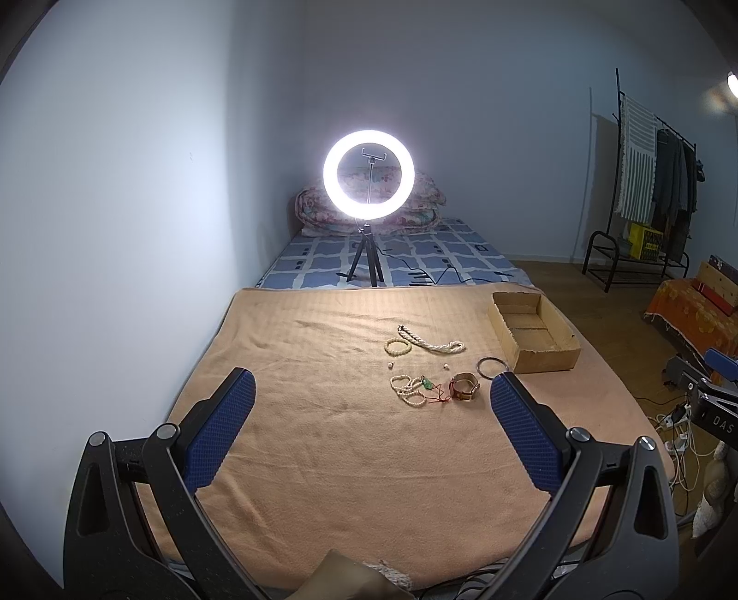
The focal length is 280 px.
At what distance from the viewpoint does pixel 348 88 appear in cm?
146.8

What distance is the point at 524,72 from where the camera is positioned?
1.341 metres

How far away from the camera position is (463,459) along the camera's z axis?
364mm

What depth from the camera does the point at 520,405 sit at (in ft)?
0.282

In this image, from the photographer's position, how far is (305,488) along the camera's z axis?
1.068 ft

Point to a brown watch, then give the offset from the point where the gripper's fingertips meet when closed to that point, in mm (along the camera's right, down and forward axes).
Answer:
[464, 387], offset (181, 147, 373)

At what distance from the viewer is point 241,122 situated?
0.711 meters

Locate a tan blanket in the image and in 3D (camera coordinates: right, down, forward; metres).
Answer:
[323, 439], at (-0.074, 0.234, 0.407)

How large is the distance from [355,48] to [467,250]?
4.872 feet

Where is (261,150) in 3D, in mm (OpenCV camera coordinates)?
(-404, -525, 909)

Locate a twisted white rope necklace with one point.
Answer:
(431, 344)

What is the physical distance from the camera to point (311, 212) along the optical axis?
1316mm

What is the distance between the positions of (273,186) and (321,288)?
0.530 metres

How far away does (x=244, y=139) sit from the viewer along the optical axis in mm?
756

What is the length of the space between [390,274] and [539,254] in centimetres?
167.2

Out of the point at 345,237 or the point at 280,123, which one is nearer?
the point at 280,123

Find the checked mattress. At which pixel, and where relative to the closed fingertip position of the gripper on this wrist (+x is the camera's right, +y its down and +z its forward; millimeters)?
(415, 259), offset (186, -168, 1009)

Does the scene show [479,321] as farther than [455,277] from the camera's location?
No

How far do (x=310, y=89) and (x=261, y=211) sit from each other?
1.114m

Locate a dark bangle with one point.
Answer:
(492,367)

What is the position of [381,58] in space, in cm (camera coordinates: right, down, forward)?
(7.5, -149.8, 136.9)

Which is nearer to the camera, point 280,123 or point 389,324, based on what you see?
point 389,324

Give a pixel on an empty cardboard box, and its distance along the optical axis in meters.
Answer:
[533, 337], 0.619 meters
